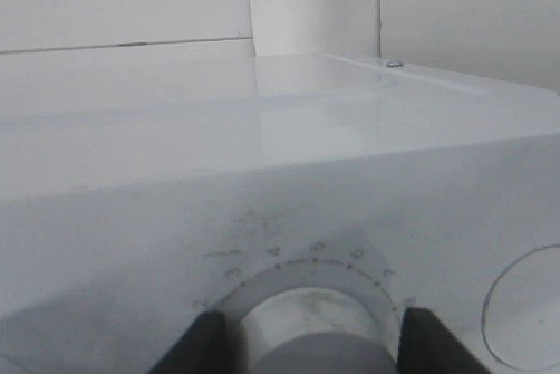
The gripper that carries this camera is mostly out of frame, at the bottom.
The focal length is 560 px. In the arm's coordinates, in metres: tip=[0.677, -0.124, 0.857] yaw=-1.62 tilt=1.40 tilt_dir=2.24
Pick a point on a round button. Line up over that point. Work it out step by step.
Round button: pixel (542, 304)
Going straight down, the gripper lands at: (308, 353)
Error right in the picture ≈ -0.002 m
Error up in the picture ≈ -0.009 m (measured in the arm's xy plane; from this camera angle, the point appears above the landing spot)
Picture right, in the arm's axes = (cos(yaw), sin(yaw)) = (cos(-1.62), sin(-1.62)) = (-0.049, -0.999)
Picture up, in the arm's axes = (-sin(yaw), cos(yaw)) = (0.999, -0.049)
Move = error right × picture right + error up × picture up = -0.002 × (-0.049, -0.999) + (-0.009) × (0.999, -0.049) = (-0.009, 0.002) m
Goal = tip + move = (0.677, -0.124) + (-0.009, 0.002) = (0.668, -0.122) m
Distance to move = √((-0.009)² + 0.002²) = 0.009 m
Lined up already (within 0.02 m)? 0.009 < 0.02, so yes
